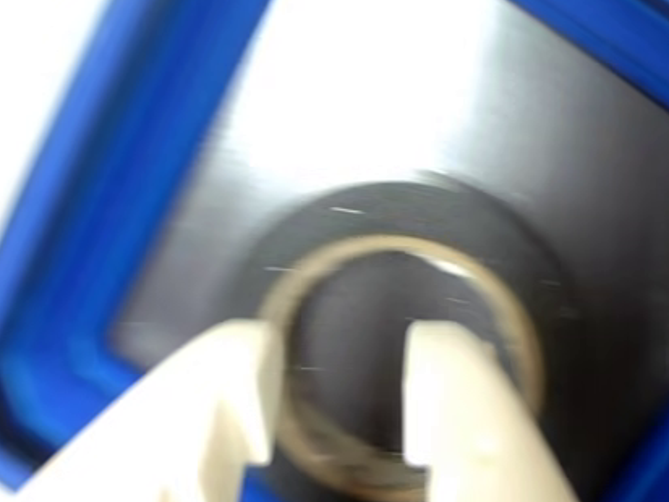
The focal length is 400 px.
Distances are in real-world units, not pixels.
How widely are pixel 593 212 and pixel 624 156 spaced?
0.02 metres

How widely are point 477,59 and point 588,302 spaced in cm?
9.9

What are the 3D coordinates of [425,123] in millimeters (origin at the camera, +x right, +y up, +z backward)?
(34, 47, -147)

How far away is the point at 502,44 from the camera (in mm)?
141

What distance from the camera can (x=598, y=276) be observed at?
147 mm

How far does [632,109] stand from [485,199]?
59 millimetres

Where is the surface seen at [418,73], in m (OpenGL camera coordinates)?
(0.031, 0.065, -0.145)

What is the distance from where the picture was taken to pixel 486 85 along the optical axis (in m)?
0.14

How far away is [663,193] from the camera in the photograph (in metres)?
0.14

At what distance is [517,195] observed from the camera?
147 mm

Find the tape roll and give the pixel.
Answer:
(524, 253)

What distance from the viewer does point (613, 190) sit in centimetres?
14.3

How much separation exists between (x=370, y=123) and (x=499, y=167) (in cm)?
5.1

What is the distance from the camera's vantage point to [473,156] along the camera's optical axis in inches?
5.77

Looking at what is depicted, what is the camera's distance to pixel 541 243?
0.15 metres
